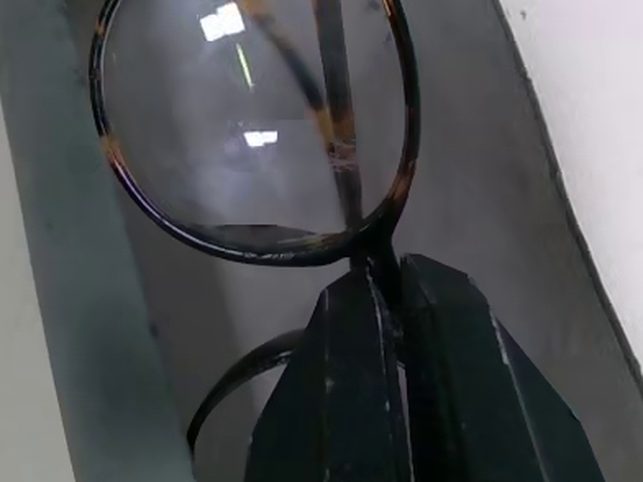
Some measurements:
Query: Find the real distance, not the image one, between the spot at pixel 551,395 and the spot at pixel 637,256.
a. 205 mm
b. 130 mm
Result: b
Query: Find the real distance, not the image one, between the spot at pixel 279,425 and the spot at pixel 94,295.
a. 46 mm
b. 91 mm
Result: a
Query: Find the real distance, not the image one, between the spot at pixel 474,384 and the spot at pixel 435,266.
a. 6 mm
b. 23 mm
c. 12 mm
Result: b
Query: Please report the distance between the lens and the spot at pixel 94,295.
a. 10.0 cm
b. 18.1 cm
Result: a
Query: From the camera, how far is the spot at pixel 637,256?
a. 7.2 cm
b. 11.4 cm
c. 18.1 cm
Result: c
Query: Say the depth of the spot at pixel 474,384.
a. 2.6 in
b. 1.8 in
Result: a
